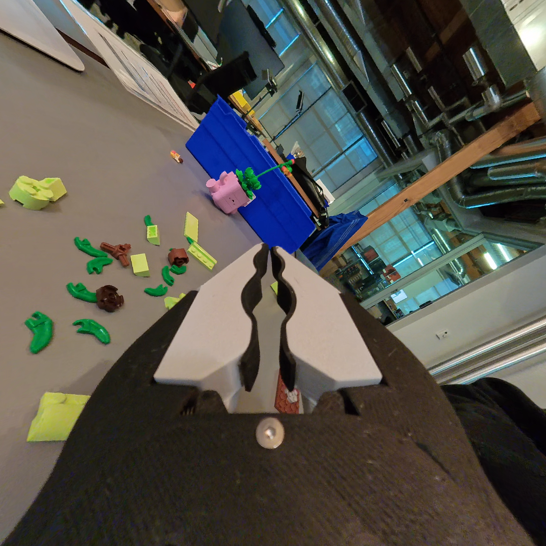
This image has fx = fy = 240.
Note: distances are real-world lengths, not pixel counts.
| Euclidean distance point (344, 28) to point (355, 43) | 12.1 in |
| Euclidean distance point (278, 225) to point (16, 201) | 14.5 in |
| Euclidean distance point (233, 399) to point (426, 2) | 192.7 in |
| extra depth of point (355, 43) over point (233, 399) | 157.2 in |
